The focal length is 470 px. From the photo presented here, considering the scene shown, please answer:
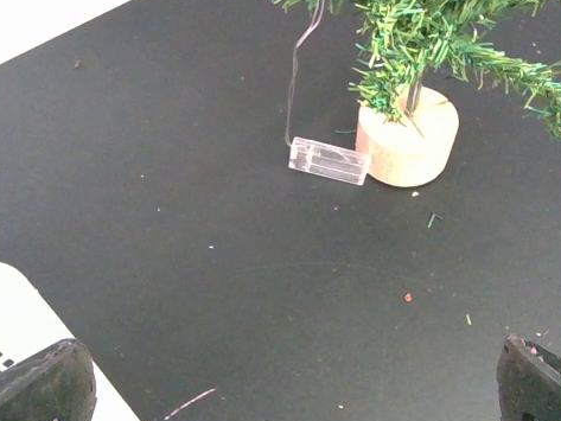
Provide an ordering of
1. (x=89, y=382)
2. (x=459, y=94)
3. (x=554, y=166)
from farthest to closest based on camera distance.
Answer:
(x=459, y=94), (x=554, y=166), (x=89, y=382)

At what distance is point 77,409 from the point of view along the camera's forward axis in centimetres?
9.0

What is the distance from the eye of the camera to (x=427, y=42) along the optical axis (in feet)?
1.023

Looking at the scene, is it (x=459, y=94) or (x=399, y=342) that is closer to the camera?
(x=399, y=342)

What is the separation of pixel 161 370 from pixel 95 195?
0.194 metres

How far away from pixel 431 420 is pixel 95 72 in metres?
0.516

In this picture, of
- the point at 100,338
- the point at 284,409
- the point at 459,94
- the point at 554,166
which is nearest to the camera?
the point at 284,409

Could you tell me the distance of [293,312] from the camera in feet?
1.288

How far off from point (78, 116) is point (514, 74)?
44.3 centimetres

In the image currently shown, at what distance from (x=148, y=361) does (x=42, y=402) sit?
317 millimetres

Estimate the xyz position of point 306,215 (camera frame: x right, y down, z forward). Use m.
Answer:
(0.025, 0.004, 0.443)

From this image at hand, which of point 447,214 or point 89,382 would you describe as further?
point 447,214

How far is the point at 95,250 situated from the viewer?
1.419ft

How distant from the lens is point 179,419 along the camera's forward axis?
1.152ft

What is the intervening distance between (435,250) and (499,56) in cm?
17.2

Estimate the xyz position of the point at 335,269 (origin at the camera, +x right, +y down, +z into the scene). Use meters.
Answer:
(0.049, 0.053, 0.412)

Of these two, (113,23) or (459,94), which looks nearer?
(459,94)

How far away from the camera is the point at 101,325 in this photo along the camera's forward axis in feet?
1.291

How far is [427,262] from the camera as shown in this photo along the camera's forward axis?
41.2 cm

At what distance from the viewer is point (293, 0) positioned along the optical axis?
315 millimetres

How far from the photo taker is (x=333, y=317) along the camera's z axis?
1.276 ft

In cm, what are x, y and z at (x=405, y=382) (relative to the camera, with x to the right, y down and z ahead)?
(9.7, 13.4, 35.8)

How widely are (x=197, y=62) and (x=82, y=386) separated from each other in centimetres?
52.4
